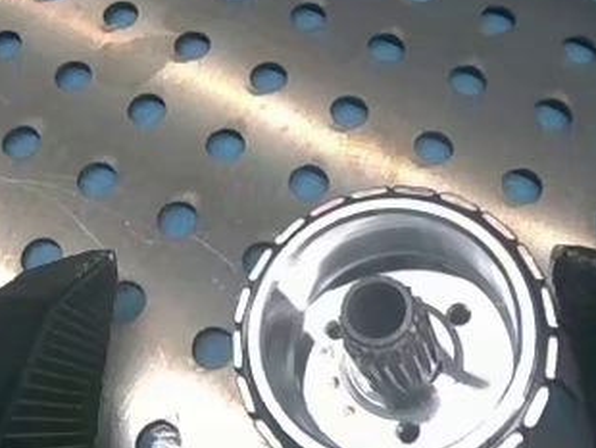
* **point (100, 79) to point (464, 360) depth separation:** 4 cm
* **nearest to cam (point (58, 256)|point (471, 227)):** point (471, 227)
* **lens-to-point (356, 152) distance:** 13 cm
